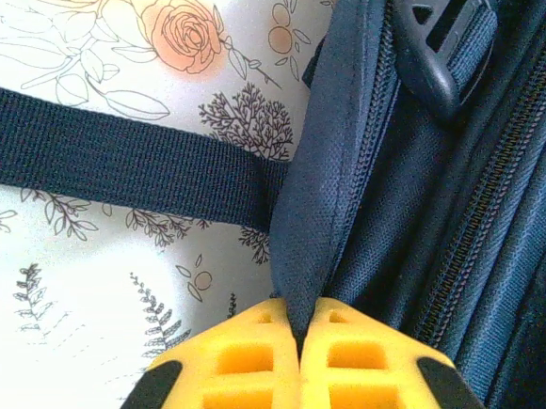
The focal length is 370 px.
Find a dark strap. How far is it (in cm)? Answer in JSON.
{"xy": [127, 160], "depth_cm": 11.3}
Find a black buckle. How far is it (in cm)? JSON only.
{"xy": [442, 33], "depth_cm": 9.6}
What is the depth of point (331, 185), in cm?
8.4
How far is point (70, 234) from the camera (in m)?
0.108
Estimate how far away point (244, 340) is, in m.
0.070
